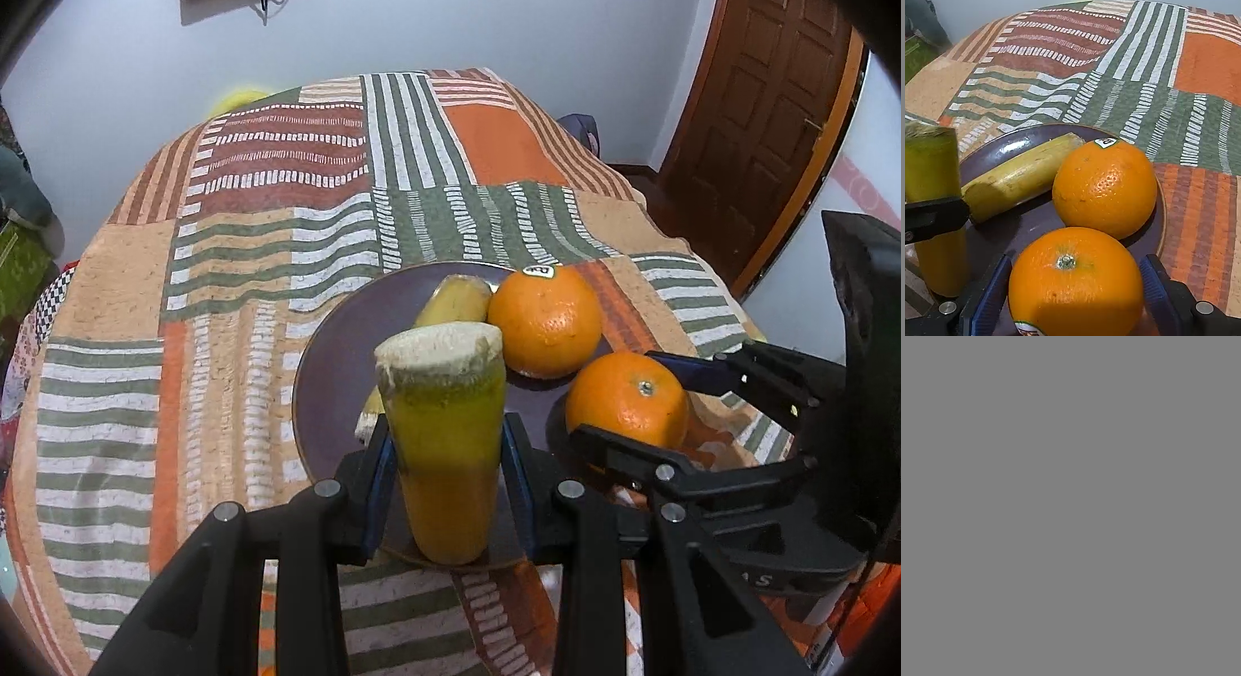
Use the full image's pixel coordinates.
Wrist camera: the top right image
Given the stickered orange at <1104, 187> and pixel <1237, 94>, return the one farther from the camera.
pixel <1237, 94>
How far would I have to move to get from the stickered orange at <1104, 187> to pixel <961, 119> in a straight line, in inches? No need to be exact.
10
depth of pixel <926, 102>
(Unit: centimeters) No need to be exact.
33
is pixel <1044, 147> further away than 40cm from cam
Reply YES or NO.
NO.
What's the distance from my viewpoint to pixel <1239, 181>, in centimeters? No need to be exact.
18
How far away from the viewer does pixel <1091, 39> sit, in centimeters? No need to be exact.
36
